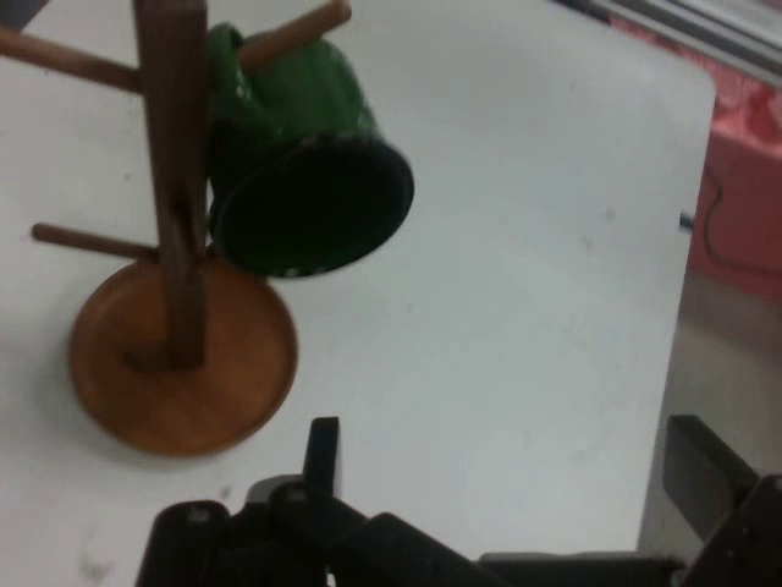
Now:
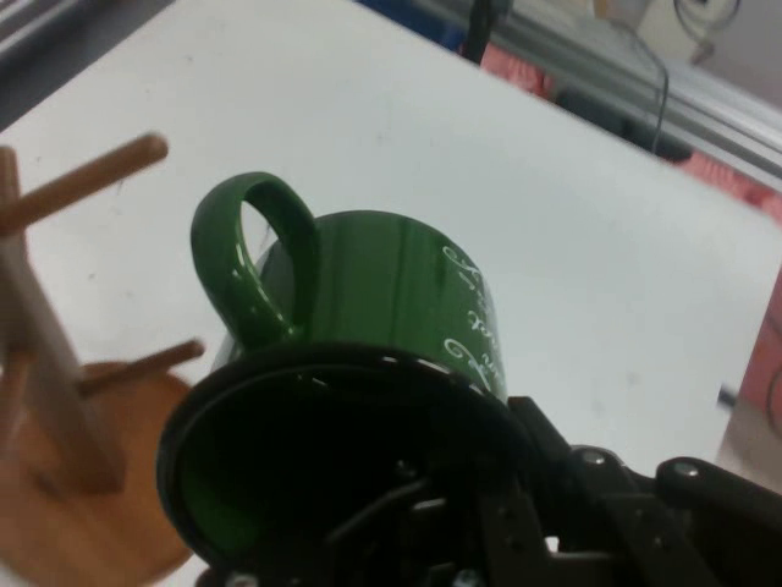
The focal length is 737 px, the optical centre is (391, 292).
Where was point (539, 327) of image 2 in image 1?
[527, 181]
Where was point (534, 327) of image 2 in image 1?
[523, 182]
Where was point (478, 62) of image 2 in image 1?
out of view
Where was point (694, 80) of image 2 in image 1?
out of view
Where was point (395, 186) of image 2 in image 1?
[381, 70]
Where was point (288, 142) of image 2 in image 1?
hidden
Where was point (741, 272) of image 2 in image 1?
[682, 118]
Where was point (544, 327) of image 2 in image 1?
[531, 181]
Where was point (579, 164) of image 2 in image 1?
[536, 37]
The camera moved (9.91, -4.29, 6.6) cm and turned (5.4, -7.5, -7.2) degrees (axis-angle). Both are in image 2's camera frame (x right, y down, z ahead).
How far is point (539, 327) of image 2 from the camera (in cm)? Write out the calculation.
Same point in image 1: (527, 181)
Lens distortion: small
With the camera's turn undone = (527, 181) rotated by (-5.4, 7.5, 7.2) degrees = (637, 273)
Parallax in x = 637 - 539 = 98 px
Pixels from centre = 637 - 391 = 246 px
Depth = (focal length × move right - pixels from centre × move ahead) / parallax = (737 × 9.91 - 246 × 6.6) / 98 = (7303.67 - 1623.6) / 98 = 5680.07 / 98 = 58.0 cm
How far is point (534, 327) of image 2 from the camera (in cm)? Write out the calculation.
Same point in image 1: (523, 182)
Lens distortion: small
With the camera's turn undone = (523, 182) rotated by (-5.4, 7.5, 7.2) degrees = (633, 274)
Parallax in x = 633 - 534 = 99 px
Pixels from centre = 633 - 391 = 242 px
Depth = (focal length × move right - pixels from centre × move ahead) / parallax = (737 × 9.91 - 242 × 6.6) / 99 = (7303.67 - 1597.2) / 99 = 5706.47 / 99 = 57.6 cm
